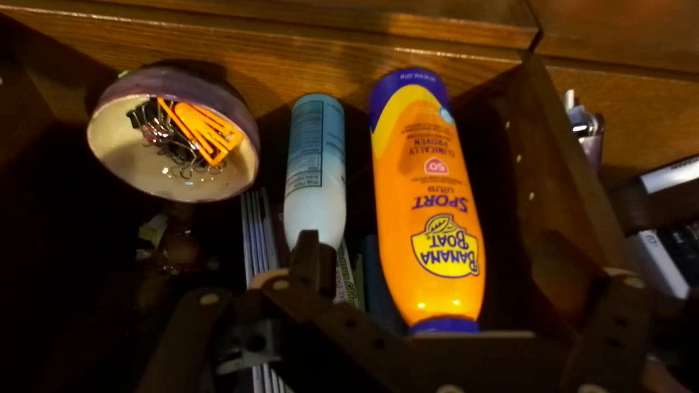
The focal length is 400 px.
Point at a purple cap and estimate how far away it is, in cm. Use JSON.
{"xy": [448, 325], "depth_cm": 18.5}
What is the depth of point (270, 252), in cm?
34.3
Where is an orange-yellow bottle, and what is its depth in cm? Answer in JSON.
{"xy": [430, 238], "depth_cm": 20.0}
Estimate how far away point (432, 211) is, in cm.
20.8
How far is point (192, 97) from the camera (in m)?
0.240
